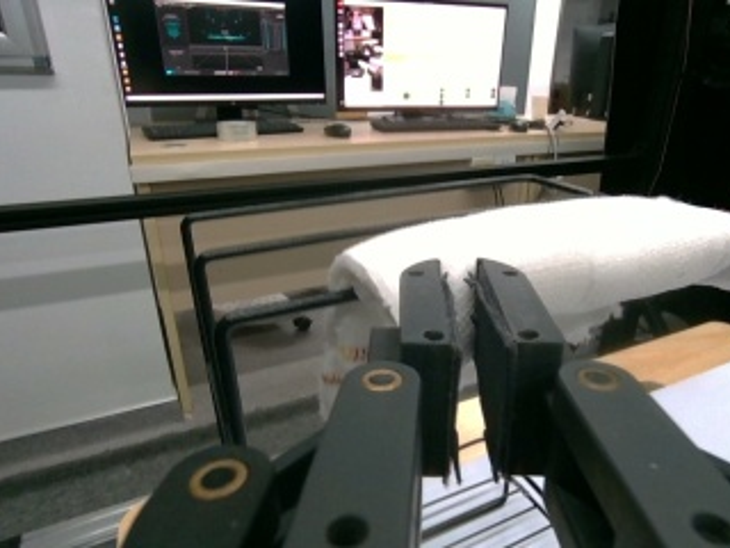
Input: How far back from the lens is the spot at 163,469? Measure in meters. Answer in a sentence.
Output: Its depth is about 1.28 meters.
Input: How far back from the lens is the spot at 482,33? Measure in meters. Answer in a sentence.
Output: Its depth is about 1.71 meters.
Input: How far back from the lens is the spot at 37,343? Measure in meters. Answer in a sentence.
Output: Its depth is about 1.23 meters.
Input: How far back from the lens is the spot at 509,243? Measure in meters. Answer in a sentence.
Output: Its depth is about 0.13 meters.
